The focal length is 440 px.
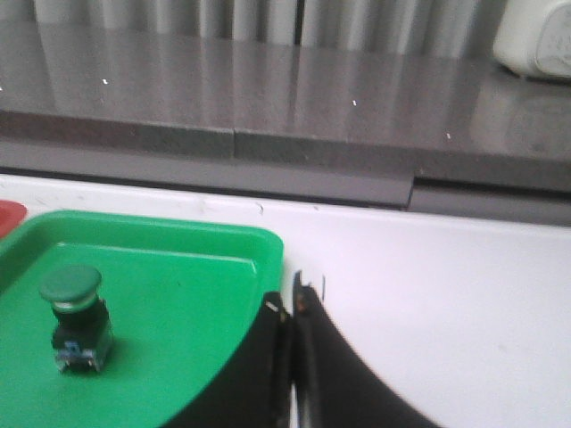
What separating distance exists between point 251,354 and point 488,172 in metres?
0.505

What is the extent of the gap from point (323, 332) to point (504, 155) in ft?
1.613

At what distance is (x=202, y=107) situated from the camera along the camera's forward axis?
0.598 m

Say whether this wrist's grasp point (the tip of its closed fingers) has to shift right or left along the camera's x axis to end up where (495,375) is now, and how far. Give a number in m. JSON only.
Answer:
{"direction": "right", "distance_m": 0.161}

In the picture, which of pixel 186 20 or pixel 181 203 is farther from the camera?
pixel 186 20

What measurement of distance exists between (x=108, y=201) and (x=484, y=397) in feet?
1.468

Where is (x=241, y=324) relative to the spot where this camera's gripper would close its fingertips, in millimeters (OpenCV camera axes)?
(-38, 69, 254)

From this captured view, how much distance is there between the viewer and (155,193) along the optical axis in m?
0.570

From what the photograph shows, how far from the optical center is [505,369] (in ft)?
1.138

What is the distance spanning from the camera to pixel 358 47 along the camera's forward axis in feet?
3.539

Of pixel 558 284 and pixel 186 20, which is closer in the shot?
pixel 558 284

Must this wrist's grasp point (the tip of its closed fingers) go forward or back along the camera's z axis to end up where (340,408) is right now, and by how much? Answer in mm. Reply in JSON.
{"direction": "back", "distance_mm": 52}

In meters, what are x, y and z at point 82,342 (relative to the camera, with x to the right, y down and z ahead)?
(-0.135, 0.094, 0.299)

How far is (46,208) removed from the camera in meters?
0.523

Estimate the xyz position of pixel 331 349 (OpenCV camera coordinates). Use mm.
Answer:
(9, 27, 83)

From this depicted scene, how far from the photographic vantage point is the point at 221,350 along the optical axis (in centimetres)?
34.3

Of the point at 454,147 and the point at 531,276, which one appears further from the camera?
the point at 454,147

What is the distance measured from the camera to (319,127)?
55.8 centimetres

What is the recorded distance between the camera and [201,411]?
0.065m

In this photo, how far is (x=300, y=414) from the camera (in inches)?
3.56

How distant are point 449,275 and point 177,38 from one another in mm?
858

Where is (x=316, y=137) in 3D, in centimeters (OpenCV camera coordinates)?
(4.0, -7.8, 52.2)

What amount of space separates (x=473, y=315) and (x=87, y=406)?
0.322m

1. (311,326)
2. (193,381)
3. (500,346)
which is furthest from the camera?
(500,346)

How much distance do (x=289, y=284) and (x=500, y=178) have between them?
28.9 cm

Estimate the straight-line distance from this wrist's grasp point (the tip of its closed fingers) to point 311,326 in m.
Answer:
0.026

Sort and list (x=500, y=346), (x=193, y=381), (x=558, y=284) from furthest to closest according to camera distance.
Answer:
(x=558, y=284), (x=500, y=346), (x=193, y=381)
